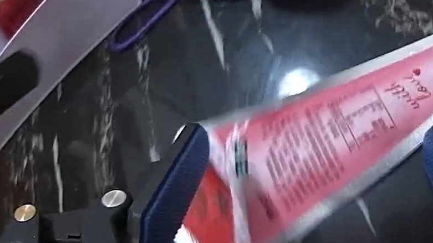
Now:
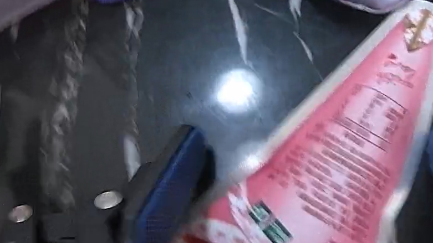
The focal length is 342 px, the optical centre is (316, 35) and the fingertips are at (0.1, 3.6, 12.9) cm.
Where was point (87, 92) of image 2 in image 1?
[118, 120]
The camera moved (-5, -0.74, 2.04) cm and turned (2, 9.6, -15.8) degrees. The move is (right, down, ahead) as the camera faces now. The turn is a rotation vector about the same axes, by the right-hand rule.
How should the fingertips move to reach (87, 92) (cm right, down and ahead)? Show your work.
Same point in image 1: (118, 120)
Lens distortion: large, but it mostly cancels out here
Corrected for the turn = (118, 120) rotated by (-2, -9.6, 15.8) degrees = (10, 71)
Parallax in x = 10 - 87 = -77 px
Pixels from centre = 10 - 316 = -306 px
Depth = (focal length · move right - pixels from centre · move ahead) / parallax = (342 · (-5) - (-306) · 2.04) / (-77) = (-1710 - (-624.24)) / (-77) = -1085.76 / (-77) = 14.1 cm
Right of the camera ≈ -11.4 cm
Down from the camera ≈ 2.9 cm
From the fingertips = (right, down, depth) - fingertips = (-11.4, 2.9, 14.1) - (0.1, 3.6, 12.9) = (-11.5, -0.7, 1.2) cm
Would the fingertips close on that exact spot? no
